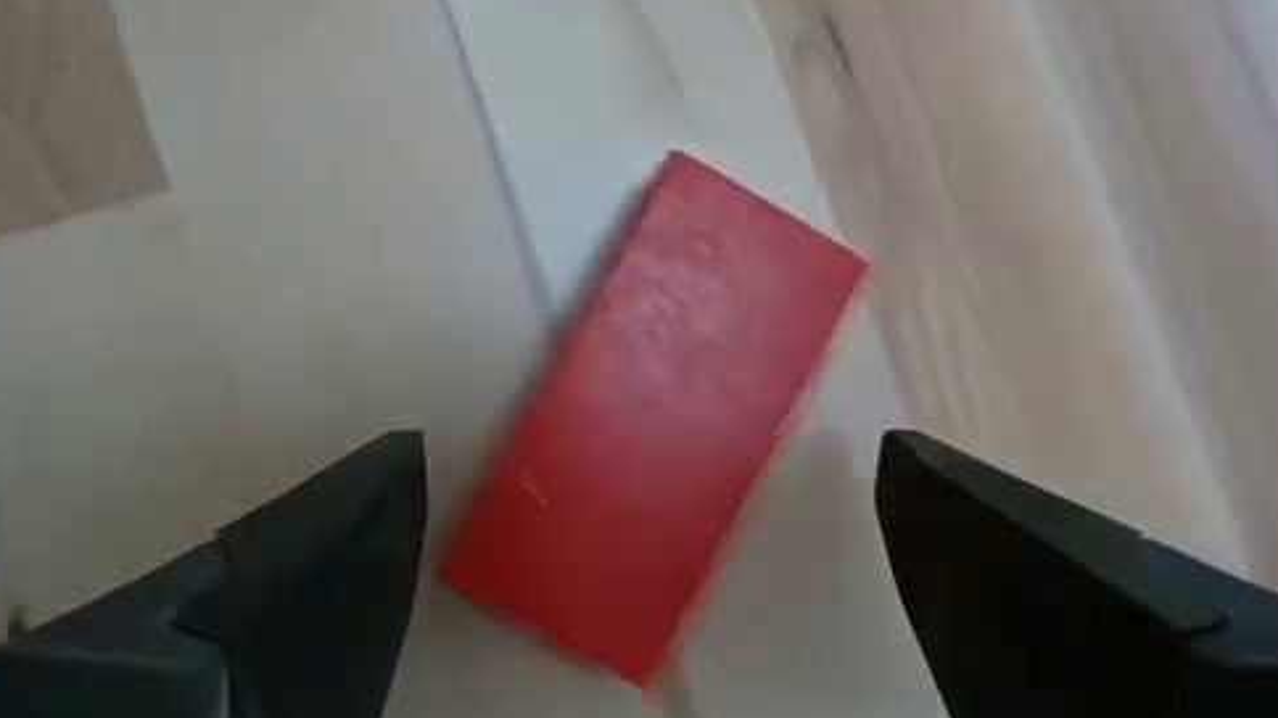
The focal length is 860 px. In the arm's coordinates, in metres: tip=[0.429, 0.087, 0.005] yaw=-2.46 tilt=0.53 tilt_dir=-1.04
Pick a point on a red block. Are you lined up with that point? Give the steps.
Red block: at (637, 450)
Where the gripper would land: (652, 472)
Error right in the image ~ -0.003 m
Error up in the image ~ 0.003 m
Image right, in the arm's axes = (cos(yaw), sin(yaw)) = (cos(-2.46), sin(-2.46)) = (-0.777, -0.630)
Image up, in the arm's axes = (-sin(yaw), cos(yaw)) = (0.630, -0.777)
Move = error right * image right + error up * image up = -0.003 * (-0.777, -0.630) + 0.003 * (0.630, -0.777) = (0.004, 0.000) m
Target = tip + move = (0.429, 0.087) + (0.004, 0.000) = (0.433, 0.087) m
Length of the move = sqrt(0.004**2 + 0.000**2) = 0.004 m
Lined up (within 0.02 m)? 0.004 < 0.02, so yes
